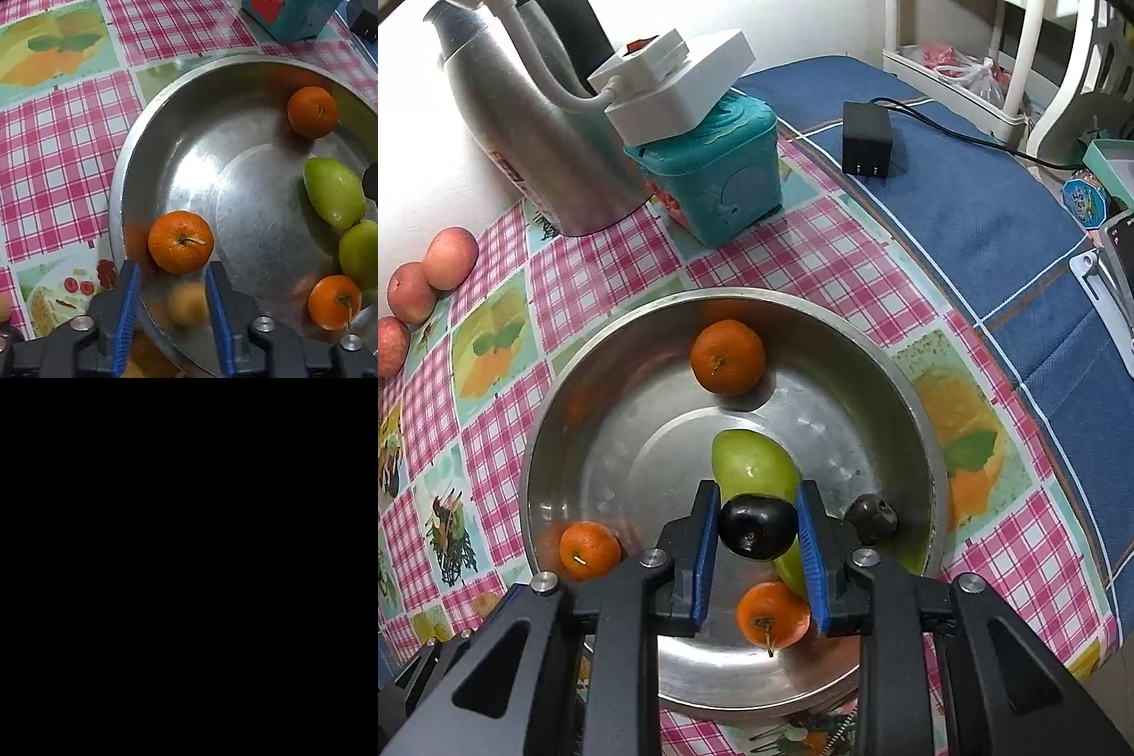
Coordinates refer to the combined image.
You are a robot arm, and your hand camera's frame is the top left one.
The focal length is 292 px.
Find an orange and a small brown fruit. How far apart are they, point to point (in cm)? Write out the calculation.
Orange: at (180, 242), depth: about 15.5 cm
Small brown fruit: at (187, 304), depth: about 16.3 cm
Offset in the image plane: about 3.9 cm
Depth offset = 16.3 - 15.5 = 0.8 cm
Distance = sqrt(offset in the image plane^2 + depth offset^2) = sqrt(3.9^2 + 0.8^2) = 4.0 cm
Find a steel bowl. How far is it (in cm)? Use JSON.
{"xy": [127, 162], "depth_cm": 16.3}
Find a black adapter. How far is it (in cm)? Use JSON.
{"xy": [367, 17], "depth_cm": 23.1}
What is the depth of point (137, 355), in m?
0.161
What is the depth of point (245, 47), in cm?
23.7
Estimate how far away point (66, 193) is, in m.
0.190
